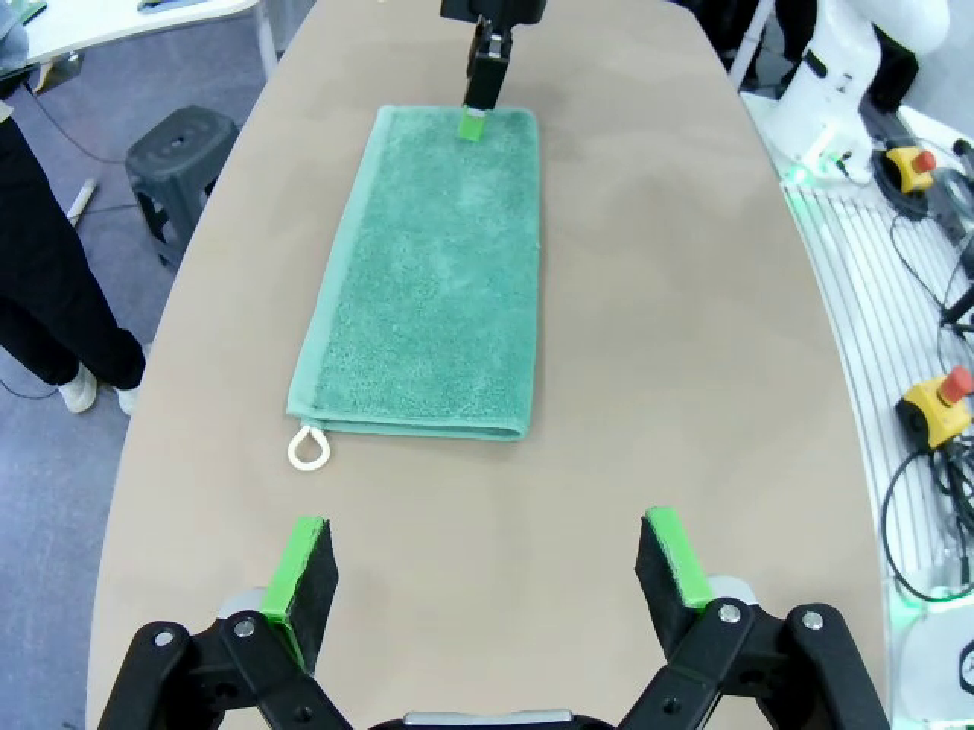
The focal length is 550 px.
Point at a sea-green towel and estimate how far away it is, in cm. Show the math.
Position in the image: (436, 272)
Edge pixels: (328, 263), (539, 278)
Apparent size = √((539 - 328)² + (278 - 263)²) = 212 px
Physical size ≈ 17.3 cm
Depth = focal length × physical size / apparent size = 550 × 17.3 / 212 = 44.9 cm
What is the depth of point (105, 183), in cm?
169.8
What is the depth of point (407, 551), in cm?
34.1
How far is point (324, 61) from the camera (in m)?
0.589
